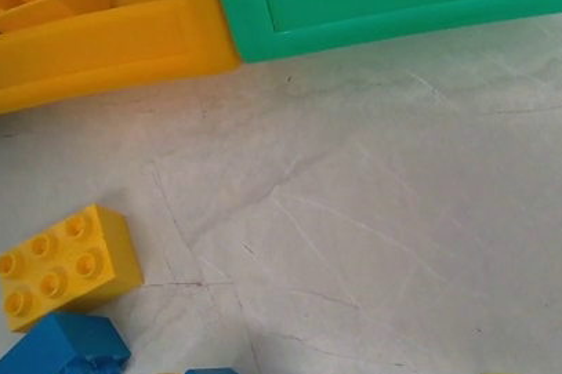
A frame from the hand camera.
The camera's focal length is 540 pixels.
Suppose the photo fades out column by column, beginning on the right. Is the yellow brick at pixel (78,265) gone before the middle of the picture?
no
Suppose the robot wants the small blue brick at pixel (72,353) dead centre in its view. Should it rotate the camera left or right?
left
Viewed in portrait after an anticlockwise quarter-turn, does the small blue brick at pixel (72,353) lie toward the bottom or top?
bottom
